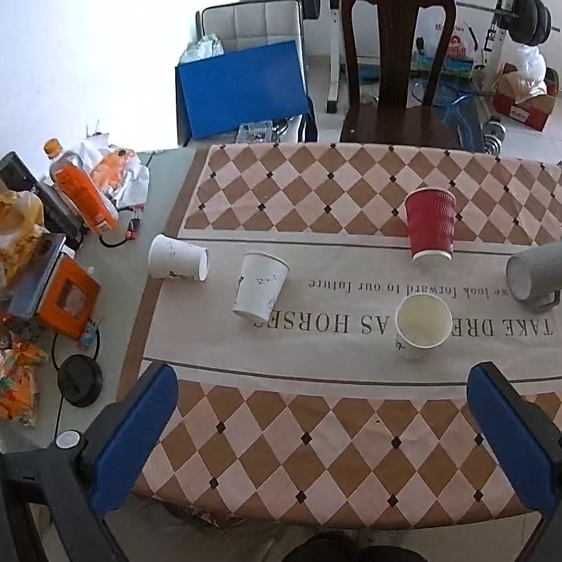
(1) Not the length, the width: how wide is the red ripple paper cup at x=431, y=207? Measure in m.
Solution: 0.076
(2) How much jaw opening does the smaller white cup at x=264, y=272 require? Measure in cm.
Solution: 6.2
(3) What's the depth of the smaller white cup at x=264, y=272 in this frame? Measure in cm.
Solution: 50.5
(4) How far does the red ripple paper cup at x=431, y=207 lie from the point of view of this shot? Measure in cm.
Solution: 53.6
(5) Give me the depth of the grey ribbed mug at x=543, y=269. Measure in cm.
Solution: 46.8
